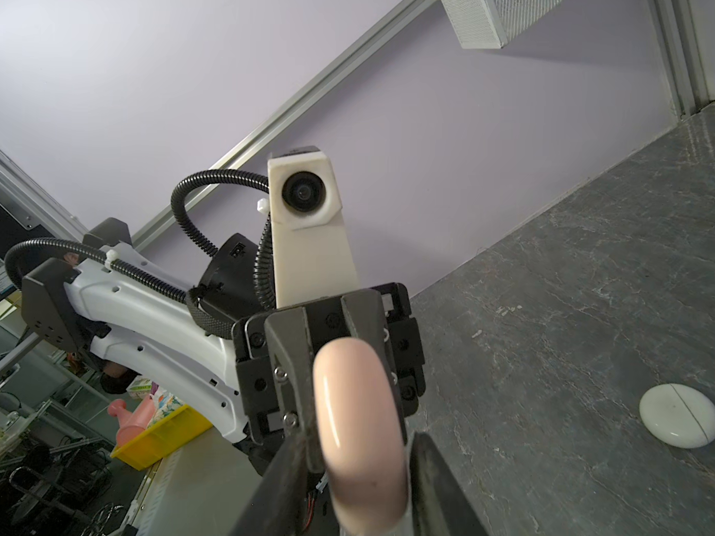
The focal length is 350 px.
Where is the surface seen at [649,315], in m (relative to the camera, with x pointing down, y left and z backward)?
(0.047, -0.316, -0.377)

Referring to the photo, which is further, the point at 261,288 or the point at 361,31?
the point at 361,31

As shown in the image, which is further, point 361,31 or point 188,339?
point 361,31

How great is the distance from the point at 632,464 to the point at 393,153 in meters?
0.494

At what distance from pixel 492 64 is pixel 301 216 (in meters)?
0.538

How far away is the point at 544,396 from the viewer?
0.388 metres

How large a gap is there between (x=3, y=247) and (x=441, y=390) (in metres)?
0.851

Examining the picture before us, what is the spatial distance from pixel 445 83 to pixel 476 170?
15.2 centimetres

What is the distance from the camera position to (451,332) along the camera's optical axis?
21.47 inches

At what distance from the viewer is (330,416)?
9.0 centimetres

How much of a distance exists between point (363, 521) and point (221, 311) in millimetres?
210

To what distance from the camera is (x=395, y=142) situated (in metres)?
0.600

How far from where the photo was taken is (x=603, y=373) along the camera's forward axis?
366 millimetres

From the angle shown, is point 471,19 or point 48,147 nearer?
point 471,19

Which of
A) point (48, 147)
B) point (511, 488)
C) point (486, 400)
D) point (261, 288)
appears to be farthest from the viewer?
point (48, 147)

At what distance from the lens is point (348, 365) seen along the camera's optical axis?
0.310 feet

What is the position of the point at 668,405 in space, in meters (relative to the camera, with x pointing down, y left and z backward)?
(0.108, -0.262, -0.296)

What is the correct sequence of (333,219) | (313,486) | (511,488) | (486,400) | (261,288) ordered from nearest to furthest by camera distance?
(333,219) < (261,288) < (511,488) < (486,400) < (313,486)

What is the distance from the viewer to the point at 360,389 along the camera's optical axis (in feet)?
0.297

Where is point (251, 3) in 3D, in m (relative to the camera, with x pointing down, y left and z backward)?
(-0.374, 0.160, -0.509)

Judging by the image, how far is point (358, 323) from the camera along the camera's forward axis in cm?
16.2

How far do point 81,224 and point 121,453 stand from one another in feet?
1.674

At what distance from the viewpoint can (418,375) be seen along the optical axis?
0.203m
